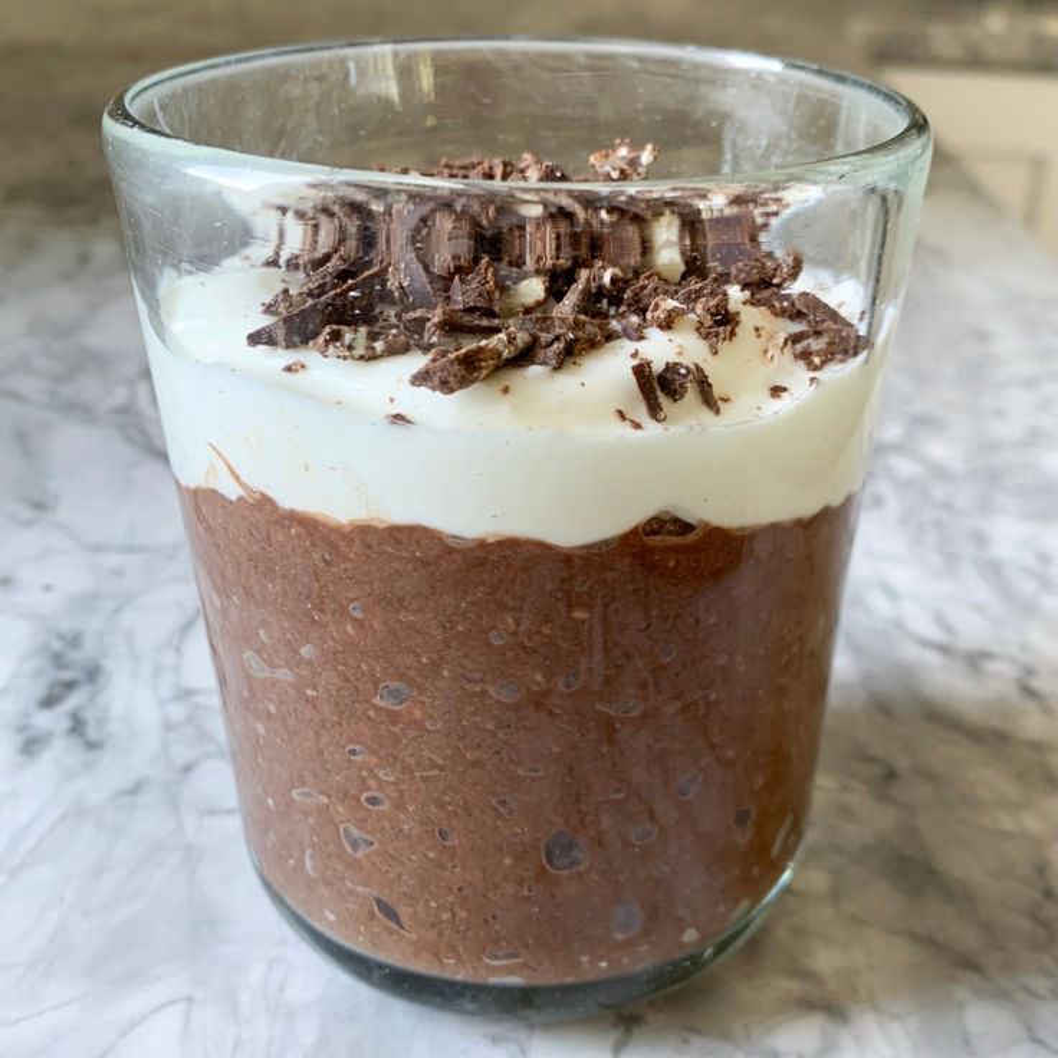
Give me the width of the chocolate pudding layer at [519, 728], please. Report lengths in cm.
6.5
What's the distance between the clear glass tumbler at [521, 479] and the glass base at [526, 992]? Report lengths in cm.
6.8
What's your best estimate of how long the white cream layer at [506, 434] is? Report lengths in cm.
7.1
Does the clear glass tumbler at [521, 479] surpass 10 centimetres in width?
No
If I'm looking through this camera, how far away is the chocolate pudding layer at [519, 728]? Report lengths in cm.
20.7
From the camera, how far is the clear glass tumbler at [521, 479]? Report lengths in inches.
7.5
